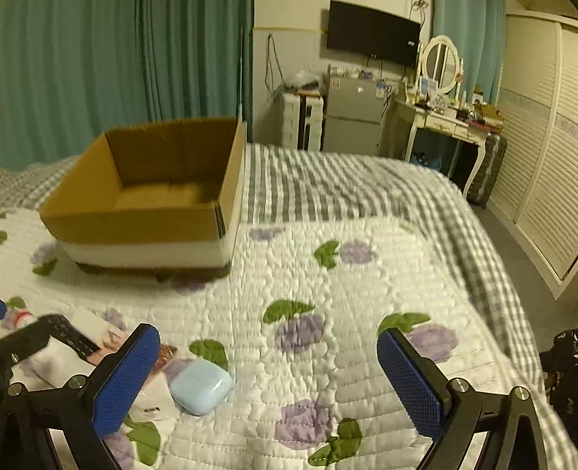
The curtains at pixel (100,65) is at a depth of 1.065 m.
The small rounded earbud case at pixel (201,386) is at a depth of 0.175 m.
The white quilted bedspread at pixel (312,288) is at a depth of 0.270 m.
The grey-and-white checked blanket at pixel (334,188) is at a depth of 0.408 m.
